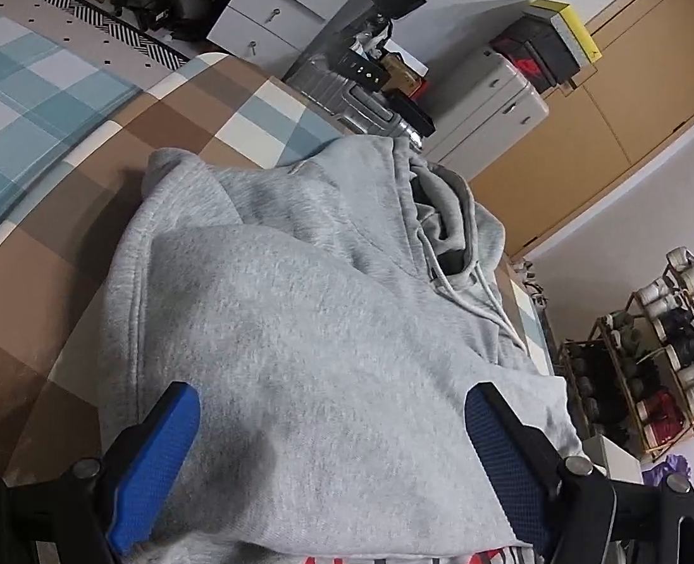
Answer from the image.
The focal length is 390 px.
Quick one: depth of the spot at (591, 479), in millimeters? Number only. 64
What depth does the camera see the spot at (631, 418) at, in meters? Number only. 1.104
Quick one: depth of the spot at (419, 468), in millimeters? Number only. 171
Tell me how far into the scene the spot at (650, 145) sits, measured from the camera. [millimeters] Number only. 1538
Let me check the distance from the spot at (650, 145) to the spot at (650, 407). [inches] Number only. 54.6
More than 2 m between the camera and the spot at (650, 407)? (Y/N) N
